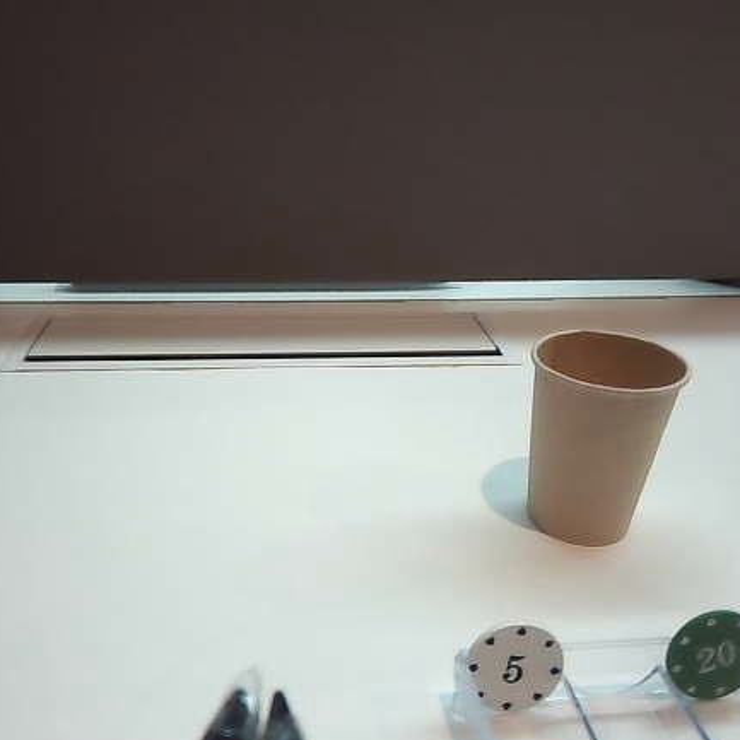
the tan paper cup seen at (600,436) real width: 61 millimetres
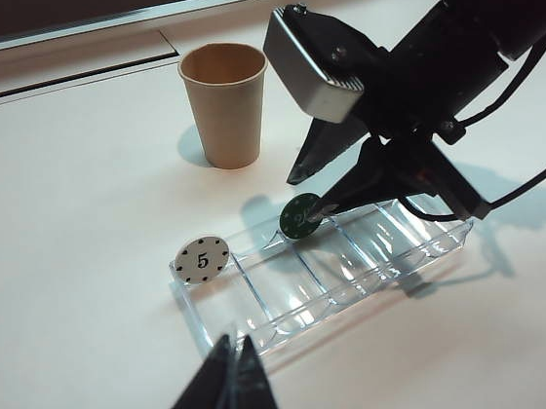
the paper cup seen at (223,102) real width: 59 millimetres
